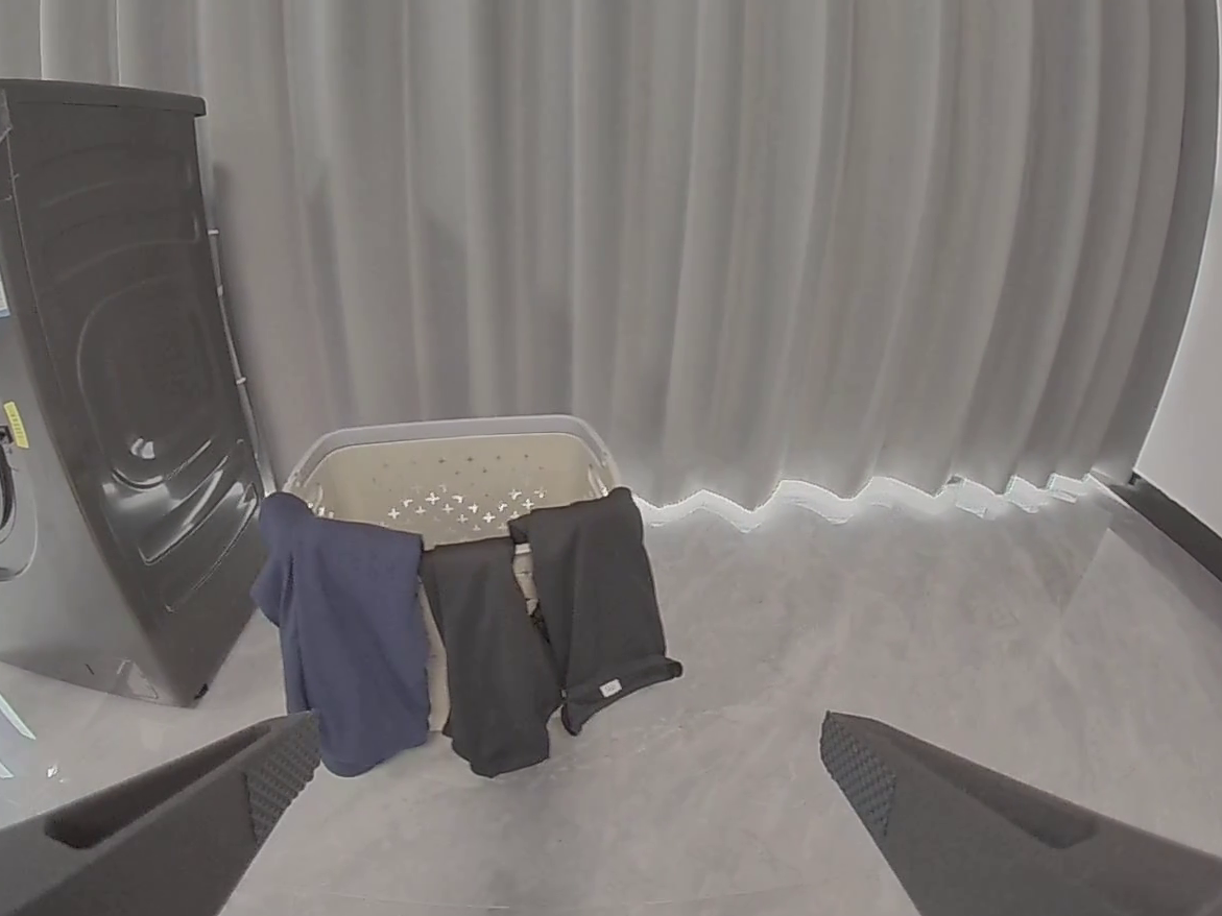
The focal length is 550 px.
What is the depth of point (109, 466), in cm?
54.4
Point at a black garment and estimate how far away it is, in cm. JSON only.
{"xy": [593, 573], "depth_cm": 54.6}
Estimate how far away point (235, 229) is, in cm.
86.2
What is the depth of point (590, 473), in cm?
71.9
